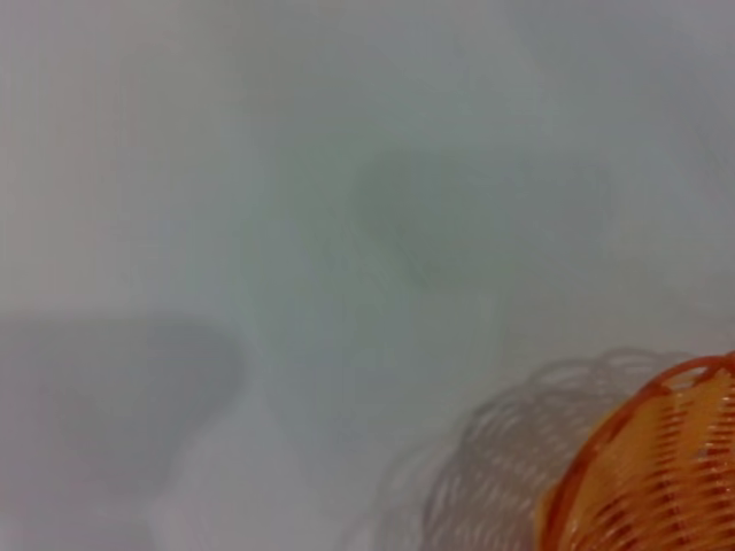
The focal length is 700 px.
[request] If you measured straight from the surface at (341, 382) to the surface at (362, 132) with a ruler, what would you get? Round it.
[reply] 9 cm
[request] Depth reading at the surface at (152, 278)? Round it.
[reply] 21 cm
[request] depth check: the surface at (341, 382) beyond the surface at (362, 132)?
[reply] no
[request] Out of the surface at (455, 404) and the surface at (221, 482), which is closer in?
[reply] the surface at (221, 482)
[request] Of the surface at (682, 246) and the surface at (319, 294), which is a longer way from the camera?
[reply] the surface at (682, 246)
